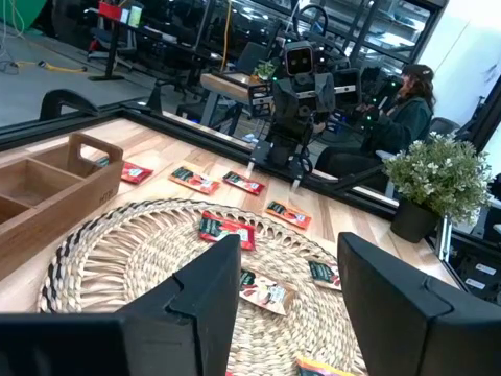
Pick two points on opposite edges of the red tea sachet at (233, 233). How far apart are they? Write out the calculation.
True size: about 7.5 cm
Edge pixels: (200, 223), (253, 239)
Apparent size = sqrt((253 - 200)^2 + (239 - 223)^2) = 55 px
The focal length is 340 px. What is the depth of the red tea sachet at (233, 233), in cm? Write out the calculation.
Depth = focal length * true size / apparent size = 340 * 7.5 / 55 = 46.4 cm
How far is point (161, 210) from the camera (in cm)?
45.0
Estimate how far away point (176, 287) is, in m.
0.07
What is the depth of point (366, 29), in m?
3.71
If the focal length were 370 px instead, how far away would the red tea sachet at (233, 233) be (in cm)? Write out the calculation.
Depth = focal length * true size / apparent size = 370 * 7.5 / 55 = 50.5 cm
